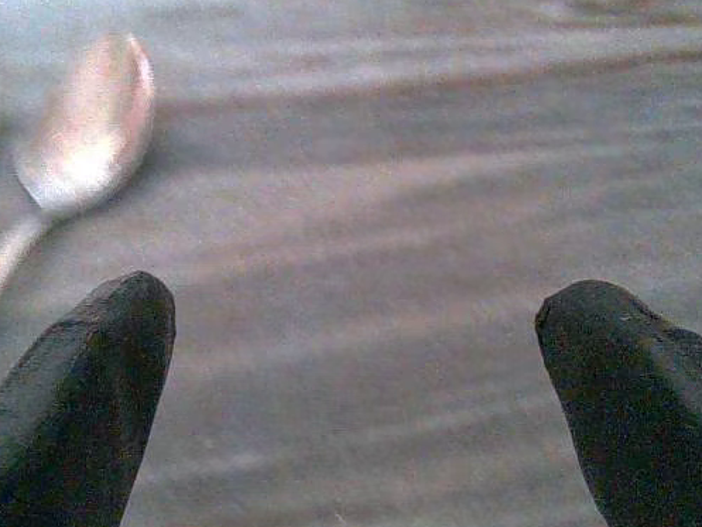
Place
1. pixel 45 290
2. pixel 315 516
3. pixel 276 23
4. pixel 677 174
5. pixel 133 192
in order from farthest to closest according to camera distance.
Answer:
1. pixel 276 23
2. pixel 677 174
3. pixel 133 192
4. pixel 45 290
5. pixel 315 516

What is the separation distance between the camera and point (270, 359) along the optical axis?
13.6cm

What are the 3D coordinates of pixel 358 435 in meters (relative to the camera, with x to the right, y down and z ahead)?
(0.001, 0.039, 0.127)

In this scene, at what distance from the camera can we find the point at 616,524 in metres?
0.08

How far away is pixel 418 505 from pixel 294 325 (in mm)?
51

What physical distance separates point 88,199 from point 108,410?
10.7cm

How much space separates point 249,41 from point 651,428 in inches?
8.03

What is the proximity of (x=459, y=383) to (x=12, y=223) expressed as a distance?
0.13m

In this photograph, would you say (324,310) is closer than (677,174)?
Yes

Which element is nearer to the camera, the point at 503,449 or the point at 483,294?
the point at 503,449

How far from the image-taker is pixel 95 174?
0.17m

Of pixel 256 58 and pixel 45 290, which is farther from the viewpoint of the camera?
pixel 256 58

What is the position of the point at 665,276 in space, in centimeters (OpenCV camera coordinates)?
(8.8, 0.4, 16.6)

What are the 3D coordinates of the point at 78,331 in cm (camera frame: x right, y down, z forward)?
(-3.7, 0.9, 7.3)

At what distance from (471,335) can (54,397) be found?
0.348 ft

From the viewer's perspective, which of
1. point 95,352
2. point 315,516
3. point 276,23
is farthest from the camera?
point 276,23

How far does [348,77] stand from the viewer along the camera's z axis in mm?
215

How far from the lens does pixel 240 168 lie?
178 millimetres

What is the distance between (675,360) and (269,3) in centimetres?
22.8

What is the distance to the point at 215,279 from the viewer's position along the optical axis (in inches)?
5.91

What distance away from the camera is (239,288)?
14.9cm

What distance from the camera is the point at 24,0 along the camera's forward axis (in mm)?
234

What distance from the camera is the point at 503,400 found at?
13.6 centimetres
